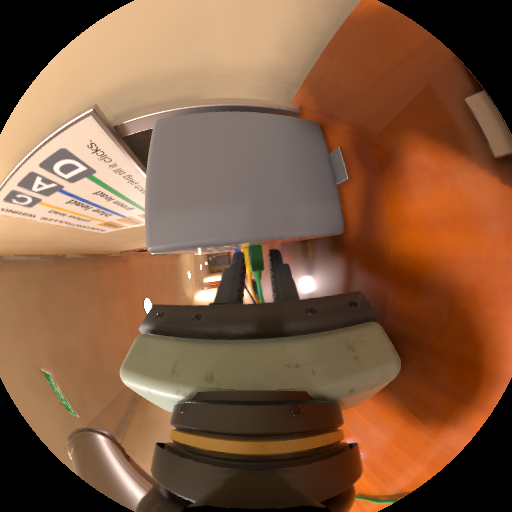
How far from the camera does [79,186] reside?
126 mm

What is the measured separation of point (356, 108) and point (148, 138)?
0.247 meters

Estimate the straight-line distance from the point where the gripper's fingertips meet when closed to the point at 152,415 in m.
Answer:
2.500

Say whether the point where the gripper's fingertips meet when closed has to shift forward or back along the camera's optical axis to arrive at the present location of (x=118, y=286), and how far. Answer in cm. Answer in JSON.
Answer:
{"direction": "forward", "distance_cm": 168.4}

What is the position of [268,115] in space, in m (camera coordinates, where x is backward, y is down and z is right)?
(-0.087, -0.094, 0.008)

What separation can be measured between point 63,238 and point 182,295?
18.485 feet

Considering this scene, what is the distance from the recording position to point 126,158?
0.124 m

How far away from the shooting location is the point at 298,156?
0.091 meters

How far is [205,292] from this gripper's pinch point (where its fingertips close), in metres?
8.465

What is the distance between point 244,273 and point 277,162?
9.3cm

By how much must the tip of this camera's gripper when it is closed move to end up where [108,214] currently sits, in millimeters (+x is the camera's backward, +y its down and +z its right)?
(-99, -93, -318)

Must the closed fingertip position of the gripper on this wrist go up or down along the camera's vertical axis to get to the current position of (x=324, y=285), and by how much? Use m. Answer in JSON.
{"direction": "down", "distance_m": 0.021}

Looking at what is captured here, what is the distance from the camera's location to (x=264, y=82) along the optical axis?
0.366ft

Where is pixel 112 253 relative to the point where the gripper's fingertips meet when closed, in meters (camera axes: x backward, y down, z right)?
(-1.506, -0.036, -1.867)

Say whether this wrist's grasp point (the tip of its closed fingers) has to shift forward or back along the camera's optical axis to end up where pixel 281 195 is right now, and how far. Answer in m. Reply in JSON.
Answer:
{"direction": "back", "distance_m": 0.075}

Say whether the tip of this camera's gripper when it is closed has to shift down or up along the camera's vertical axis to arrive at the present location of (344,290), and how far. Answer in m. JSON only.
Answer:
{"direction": "down", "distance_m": 0.021}

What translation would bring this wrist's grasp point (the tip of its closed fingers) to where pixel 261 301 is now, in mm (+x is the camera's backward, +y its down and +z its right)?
(-11, 44, 5)

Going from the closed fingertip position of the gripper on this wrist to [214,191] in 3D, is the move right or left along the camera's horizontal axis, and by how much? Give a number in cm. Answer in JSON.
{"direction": "left", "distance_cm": 2.2}

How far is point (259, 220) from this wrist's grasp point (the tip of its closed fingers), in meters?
0.080

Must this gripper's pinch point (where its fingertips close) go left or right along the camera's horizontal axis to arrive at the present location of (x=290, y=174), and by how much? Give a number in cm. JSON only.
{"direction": "right", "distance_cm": 1.9}
